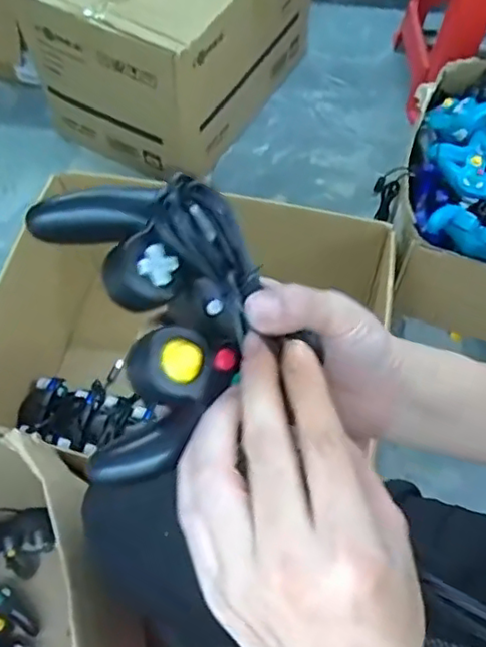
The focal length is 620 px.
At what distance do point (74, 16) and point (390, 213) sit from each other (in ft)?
2.240

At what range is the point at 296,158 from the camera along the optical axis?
4.727 feet

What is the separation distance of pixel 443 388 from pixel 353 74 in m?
1.425

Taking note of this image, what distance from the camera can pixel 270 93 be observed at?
1.538m

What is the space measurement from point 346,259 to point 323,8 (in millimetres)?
963

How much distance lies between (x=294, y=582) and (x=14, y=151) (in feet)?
4.994

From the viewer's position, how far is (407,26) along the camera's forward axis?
5.021 feet

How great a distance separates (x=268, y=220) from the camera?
105.7cm

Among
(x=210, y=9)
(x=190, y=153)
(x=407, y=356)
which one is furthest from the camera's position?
(x=190, y=153)

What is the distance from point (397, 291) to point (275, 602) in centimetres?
94.0

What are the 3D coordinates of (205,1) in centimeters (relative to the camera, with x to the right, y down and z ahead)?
(-6.9, -59.9, 115.2)

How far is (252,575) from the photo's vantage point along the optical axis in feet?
0.788

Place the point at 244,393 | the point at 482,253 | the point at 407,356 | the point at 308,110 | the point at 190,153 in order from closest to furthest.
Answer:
the point at 244,393 < the point at 407,356 < the point at 482,253 < the point at 190,153 < the point at 308,110

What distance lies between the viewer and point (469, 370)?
0.354 meters

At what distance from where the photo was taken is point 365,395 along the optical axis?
33.5 centimetres

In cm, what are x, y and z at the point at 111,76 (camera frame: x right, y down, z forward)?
(-25.5, -48.2, 122.3)

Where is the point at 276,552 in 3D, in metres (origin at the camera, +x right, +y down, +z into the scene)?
(0.013, 0.086, 0.236)

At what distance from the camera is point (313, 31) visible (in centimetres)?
162.7

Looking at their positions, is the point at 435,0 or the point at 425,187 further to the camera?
the point at 435,0

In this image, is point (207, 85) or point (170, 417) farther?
point (207, 85)

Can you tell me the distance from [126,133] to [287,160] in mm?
368

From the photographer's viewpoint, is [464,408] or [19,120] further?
[19,120]

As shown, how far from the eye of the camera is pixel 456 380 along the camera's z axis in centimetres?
34.9
